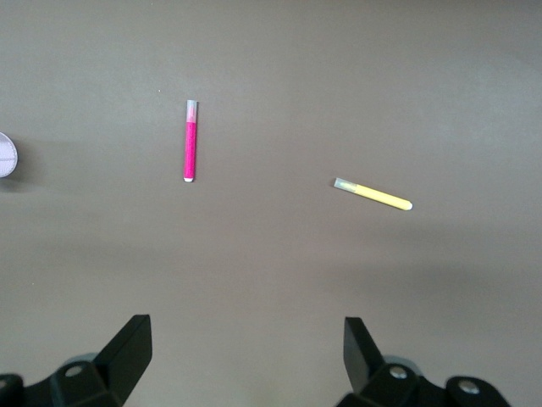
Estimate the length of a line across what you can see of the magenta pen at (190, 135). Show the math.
Real size ≈ 13.3 cm
Edges: (188, 181), (192, 100)
Apparent size = √((192 - 188)² + (181 - 100)²) = 81 px
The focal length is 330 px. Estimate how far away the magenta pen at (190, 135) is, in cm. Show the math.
Distance = focal length × real size / apparent size = 330 × 13.3 / 81 = 54.2 cm
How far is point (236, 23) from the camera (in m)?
0.510
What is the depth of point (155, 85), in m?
0.533
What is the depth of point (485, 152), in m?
0.521
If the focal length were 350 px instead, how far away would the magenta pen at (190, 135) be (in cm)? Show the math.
Distance = focal length × real size / apparent size = 350 × 13.3 / 81 = 57.5 cm
